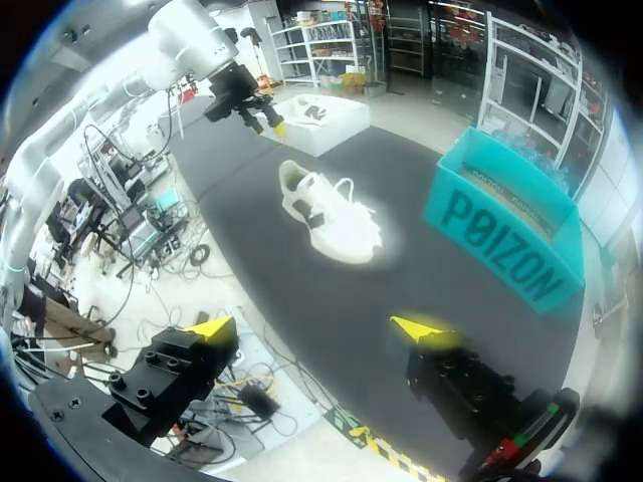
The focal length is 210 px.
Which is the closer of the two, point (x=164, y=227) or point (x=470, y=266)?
point (x=470, y=266)
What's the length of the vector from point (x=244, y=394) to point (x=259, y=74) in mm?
approx. 5615 millimetres
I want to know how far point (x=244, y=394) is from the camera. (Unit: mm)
approx. 815 millimetres
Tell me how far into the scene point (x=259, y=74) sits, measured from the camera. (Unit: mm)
approx. 3709 millimetres
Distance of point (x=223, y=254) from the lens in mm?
approx. 493 millimetres
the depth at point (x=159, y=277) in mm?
approx. 1466 millimetres
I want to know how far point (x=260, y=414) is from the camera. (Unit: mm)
approx. 754 millimetres
